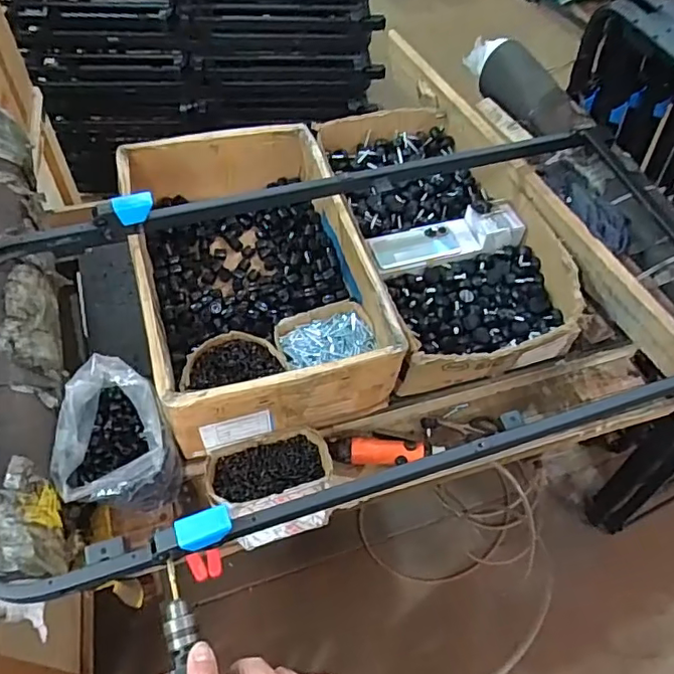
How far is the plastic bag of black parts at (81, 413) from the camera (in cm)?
79.9
